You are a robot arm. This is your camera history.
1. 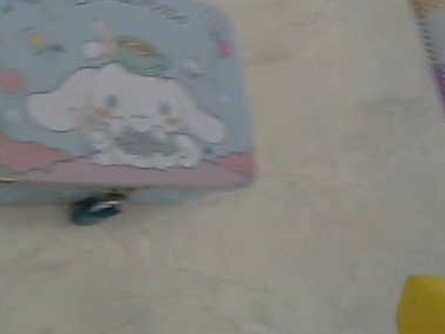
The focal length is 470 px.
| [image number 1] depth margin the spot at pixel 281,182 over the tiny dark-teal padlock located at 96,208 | 16 cm |
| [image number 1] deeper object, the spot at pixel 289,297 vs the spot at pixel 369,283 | the spot at pixel 369,283 |
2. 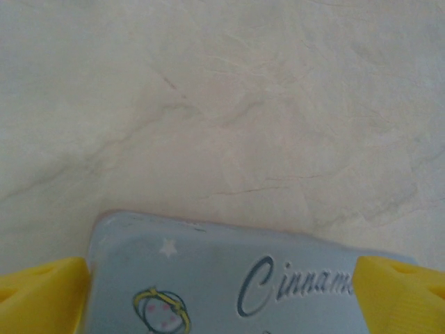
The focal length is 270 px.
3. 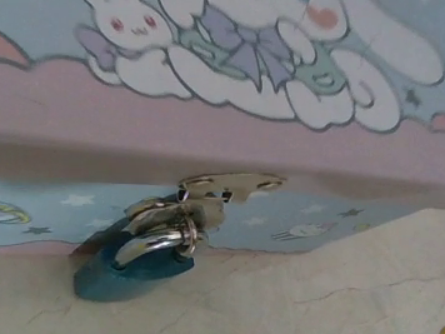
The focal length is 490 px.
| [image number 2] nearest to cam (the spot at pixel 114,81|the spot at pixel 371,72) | the spot at pixel 114,81 |
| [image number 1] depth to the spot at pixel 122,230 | 32 cm |
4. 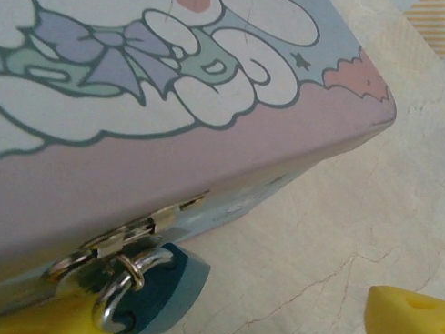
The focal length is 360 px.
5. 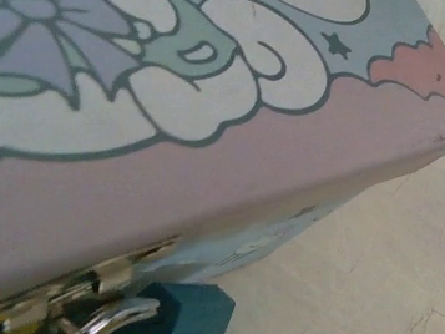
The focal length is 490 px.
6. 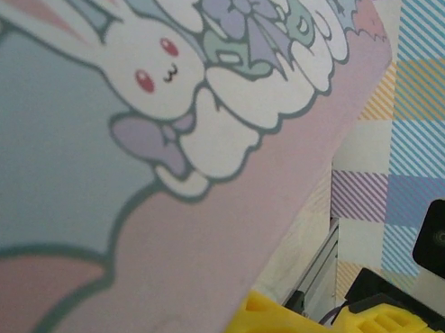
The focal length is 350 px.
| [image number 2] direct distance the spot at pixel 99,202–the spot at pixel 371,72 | 26 cm |
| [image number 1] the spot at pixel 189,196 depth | 34 cm |
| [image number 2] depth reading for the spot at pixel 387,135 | 27 cm |
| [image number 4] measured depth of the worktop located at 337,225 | 18 cm |
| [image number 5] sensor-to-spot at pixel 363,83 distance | 8 cm |
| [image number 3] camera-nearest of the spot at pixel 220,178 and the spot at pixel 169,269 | the spot at pixel 220,178 |
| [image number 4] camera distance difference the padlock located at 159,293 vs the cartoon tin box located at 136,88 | 3 cm |
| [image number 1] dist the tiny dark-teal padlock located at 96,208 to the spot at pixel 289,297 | 20 cm |
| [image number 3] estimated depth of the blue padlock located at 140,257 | 11 cm |
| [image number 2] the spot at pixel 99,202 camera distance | 15 cm |
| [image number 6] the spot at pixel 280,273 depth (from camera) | 41 cm |
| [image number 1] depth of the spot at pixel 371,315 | 46 cm |
